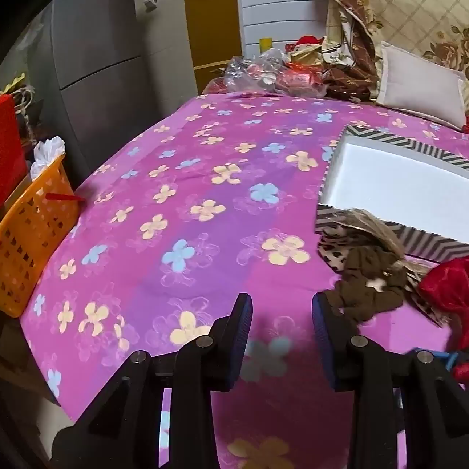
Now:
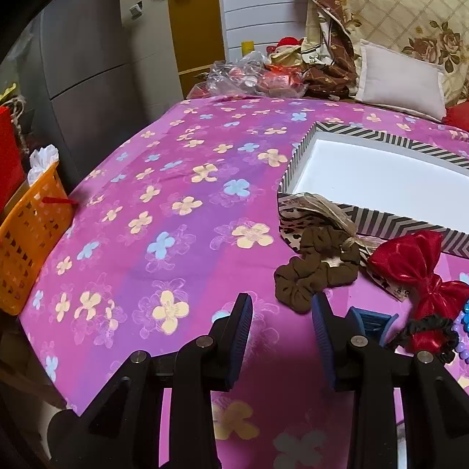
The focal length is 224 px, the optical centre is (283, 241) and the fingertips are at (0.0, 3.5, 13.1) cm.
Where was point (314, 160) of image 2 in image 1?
[345, 166]
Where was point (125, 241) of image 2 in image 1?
[136, 247]
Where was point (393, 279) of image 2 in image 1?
[440, 307]
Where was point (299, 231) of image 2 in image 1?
[341, 249]
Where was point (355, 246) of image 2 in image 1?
[403, 270]
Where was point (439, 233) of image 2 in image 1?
out of view
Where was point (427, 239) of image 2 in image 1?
out of view
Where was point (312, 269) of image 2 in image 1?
[360, 297]
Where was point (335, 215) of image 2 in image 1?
[385, 235]
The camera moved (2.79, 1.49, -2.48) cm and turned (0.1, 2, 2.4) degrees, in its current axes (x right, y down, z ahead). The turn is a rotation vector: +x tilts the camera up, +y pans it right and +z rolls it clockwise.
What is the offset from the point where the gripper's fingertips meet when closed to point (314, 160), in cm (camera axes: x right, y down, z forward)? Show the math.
Match in image 1: (345, 166)
Lens distortion: too large to triangulate
Depth ≈ 33.0 cm
Right of the camera ≈ 4.8 cm
Down from the camera ≈ -12.8 cm
Offset = (right, down, depth) - fingertips = (4.8, -12.8, 33.0) - (0.0, 3.5, 13.1) = (4.8, -16.3, 19.9) cm
If I closed now, would that point be between the fingertips? no
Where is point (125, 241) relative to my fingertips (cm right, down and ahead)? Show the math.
Match in image 1: (136, 247)
Lens distortion: too large to triangulate
Depth ≈ 24.1 cm
Right of the camera ≈ -20.7 cm
Down from the camera ≈ 0.0 cm
Offset = (right, down, depth) - fingertips = (-20.7, 0.0, 24.1) - (0.0, 3.5, 13.1) = (-20.7, -3.5, 11.0) cm
If I closed now, would that point be between the fingertips? no
